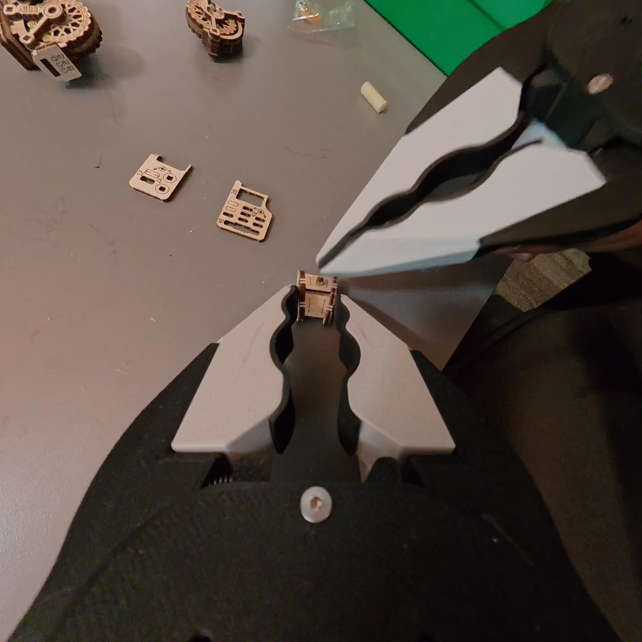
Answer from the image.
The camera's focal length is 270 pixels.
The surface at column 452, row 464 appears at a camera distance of 6.1 cm.
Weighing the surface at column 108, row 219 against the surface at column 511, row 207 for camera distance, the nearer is the surface at column 511, row 207.
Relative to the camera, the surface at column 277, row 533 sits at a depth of 4.6 cm.
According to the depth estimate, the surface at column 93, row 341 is 12.5 cm from the camera.
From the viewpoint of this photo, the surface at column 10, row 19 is 15.1 cm away.
